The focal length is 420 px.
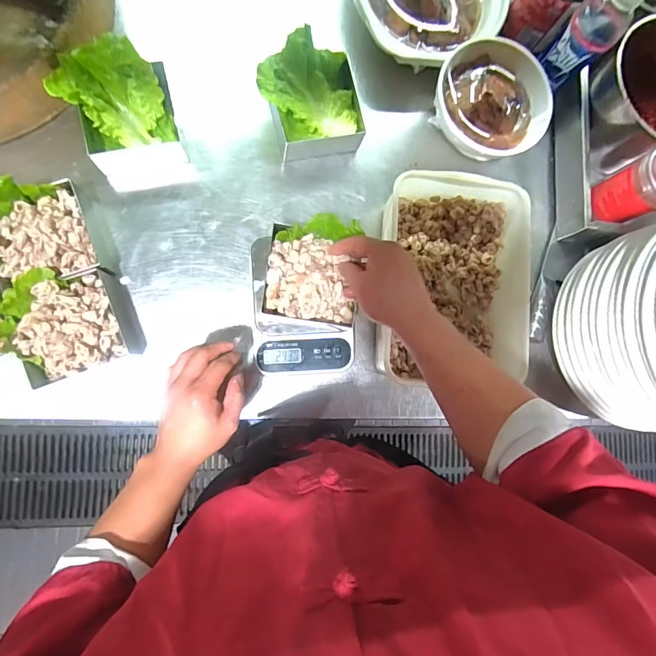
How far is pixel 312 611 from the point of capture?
245 millimetres

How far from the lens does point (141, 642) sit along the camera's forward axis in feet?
0.841

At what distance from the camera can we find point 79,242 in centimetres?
53.6

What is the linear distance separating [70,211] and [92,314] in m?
0.143

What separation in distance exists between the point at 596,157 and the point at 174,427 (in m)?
0.778

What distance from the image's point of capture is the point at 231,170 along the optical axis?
620mm

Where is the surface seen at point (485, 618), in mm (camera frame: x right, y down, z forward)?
(84, 155, 223)

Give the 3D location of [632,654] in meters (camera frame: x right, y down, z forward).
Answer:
(0.143, 0.154, 0.197)

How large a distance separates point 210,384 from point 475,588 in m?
0.310

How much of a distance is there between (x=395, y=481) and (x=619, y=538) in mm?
167

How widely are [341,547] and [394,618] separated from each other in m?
0.063

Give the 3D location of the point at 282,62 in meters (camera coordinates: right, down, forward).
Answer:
(-0.063, -0.369, 0.581)

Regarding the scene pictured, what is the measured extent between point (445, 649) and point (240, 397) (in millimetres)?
322

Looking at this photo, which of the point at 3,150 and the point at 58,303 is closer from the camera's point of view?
the point at 58,303

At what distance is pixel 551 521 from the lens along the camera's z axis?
0.979ft

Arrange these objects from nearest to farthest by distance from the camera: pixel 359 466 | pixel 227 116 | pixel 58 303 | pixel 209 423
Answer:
pixel 359 466, pixel 209 423, pixel 58 303, pixel 227 116

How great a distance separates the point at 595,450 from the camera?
0.349 m

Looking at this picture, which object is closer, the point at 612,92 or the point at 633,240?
the point at 633,240

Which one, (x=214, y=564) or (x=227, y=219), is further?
(x=227, y=219)

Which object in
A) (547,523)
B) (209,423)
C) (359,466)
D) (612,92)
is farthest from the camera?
(612,92)

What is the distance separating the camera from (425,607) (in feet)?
0.780

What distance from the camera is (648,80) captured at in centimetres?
69.8

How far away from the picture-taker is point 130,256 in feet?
1.943
